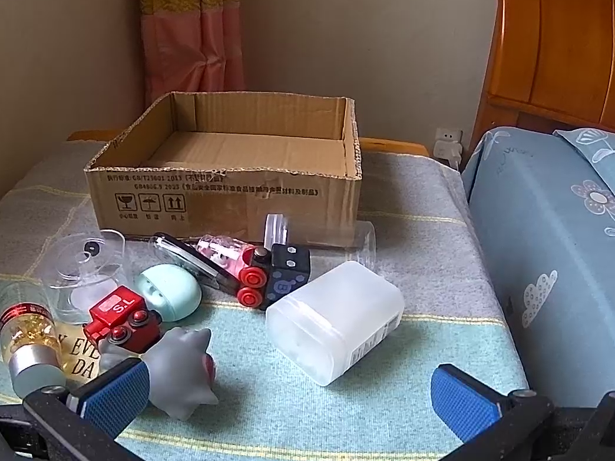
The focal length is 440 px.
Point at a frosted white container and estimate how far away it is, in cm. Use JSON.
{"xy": [336, 319], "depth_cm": 28.7}
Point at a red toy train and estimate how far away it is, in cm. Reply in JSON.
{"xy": [121, 316], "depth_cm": 29.9}
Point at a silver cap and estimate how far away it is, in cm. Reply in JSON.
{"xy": [36, 371], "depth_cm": 24.7}
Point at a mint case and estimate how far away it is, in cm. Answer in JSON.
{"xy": [168, 292], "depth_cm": 33.0}
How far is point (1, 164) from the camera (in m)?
0.540
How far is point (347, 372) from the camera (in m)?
0.305
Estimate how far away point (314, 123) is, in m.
0.575
